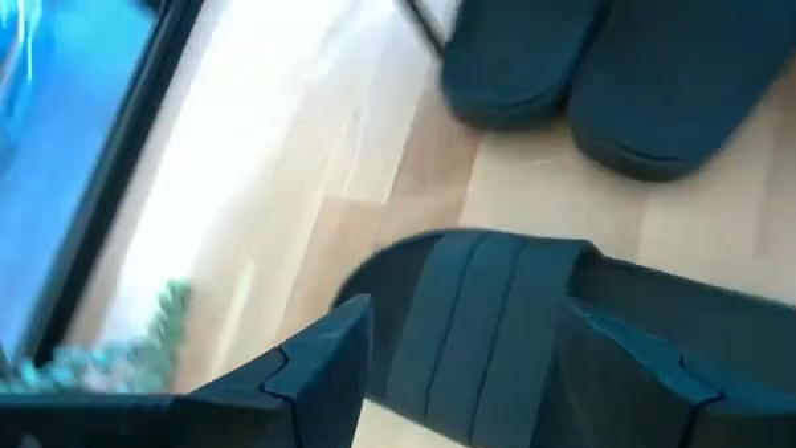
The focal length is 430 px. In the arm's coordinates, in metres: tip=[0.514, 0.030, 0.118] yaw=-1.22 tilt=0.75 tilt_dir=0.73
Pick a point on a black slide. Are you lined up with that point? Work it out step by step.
Black slide: pixel (522, 362)
Where the gripper would land if lowered straight down: (511, 344)
Offset right in the picture ≈ 0.004 m
Offset up in the picture ≈ -0.007 m
Picture right, in the arm's axes = (cos(yaw), sin(yaw)) = (cos(-1.22), sin(-1.22)) = (0.344, -0.939)
Picture up, in the arm's axes = (-sin(yaw), cos(yaw)) = (0.939, 0.344)
Move = offset right × picture right + offset up × picture up = 0.004 × (0.344, -0.939) + (-0.007) × (0.939, 0.344) = (-0.005, -0.006) m
Goal = tip + move = (0.514, 0.030) + (-0.005, -0.006) = (0.509, 0.024) m
Distance to move = √((-0.005)² + (-0.006)²) = 0.008 m
Lined up (within 0.02 m)? 0.008 < 0.02, so yes
